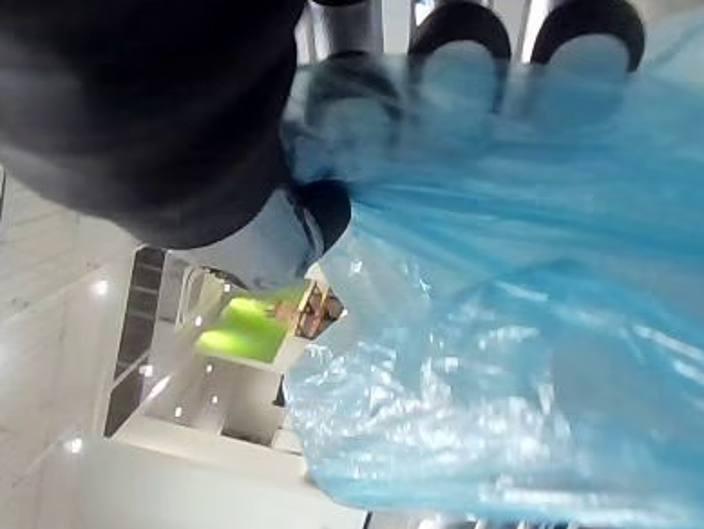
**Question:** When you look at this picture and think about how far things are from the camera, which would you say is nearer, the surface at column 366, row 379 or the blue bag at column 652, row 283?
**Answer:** blue bag at column 652, row 283

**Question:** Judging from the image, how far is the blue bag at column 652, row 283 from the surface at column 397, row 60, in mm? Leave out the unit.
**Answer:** 67

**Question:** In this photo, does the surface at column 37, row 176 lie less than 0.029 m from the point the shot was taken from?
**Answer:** no

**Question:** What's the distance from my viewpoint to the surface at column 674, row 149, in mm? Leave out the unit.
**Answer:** 96

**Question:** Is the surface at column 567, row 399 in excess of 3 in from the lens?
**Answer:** yes

